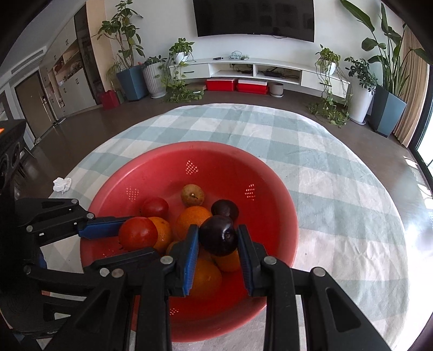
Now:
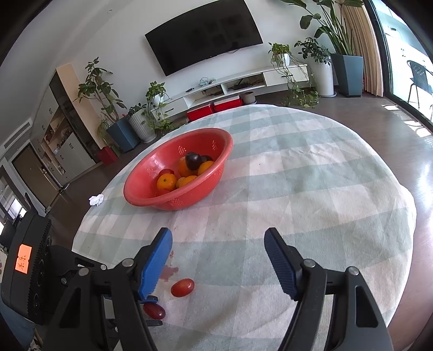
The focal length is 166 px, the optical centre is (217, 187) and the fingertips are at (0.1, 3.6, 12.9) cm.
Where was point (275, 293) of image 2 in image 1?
out of view
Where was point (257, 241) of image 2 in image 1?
out of view
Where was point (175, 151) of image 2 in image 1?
[180, 164]
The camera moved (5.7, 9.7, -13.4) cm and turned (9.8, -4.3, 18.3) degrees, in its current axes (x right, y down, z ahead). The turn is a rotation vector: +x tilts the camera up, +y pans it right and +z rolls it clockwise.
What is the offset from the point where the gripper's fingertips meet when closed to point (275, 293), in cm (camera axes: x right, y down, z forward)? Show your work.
Match in image 1: out of view, so can't triangulate
Depth by eye ≈ 12.2 cm
Right of the camera ≈ 5.4 cm
Down from the camera ≈ 9.7 cm
Offset = (right, down, depth) - fingertips = (5.4, 9.7, 12.2) - (0.1, 3.6, 12.9) = (5.3, 6.1, -0.7) cm
Is that point where the fingertips would close? no
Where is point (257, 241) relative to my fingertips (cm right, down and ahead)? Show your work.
Match in image 1: out of view, so can't triangulate
Depth by eye ≈ 17.0 cm
Right of the camera ≈ 4.4 cm
Down from the camera ≈ 5.9 cm
Offset = (right, down, depth) - fingertips = (4.4, 5.9, 17.0) - (0.1, 3.6, 12.9) = (4.3, 2.3, 4.1) cm
Is that point where the fingertips would close? no
